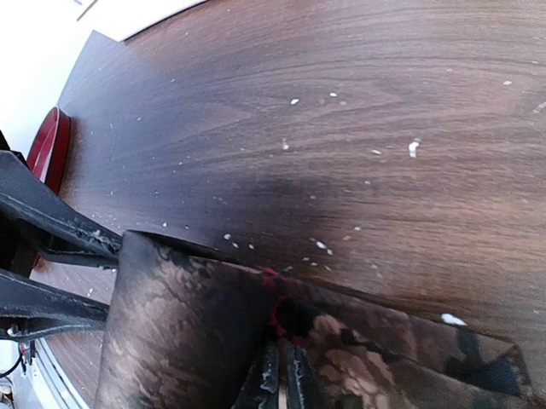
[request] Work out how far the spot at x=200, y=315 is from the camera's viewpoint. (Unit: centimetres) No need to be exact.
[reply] 7 cm
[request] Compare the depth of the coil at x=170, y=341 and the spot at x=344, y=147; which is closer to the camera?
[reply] the coil at x=170, y=341
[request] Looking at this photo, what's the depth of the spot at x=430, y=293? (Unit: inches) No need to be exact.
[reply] 4 in
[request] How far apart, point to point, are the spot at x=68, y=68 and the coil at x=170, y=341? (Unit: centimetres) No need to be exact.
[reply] 78 cm
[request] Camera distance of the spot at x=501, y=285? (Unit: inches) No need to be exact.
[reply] 3 in
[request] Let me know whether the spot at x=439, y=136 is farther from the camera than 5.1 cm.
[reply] yep
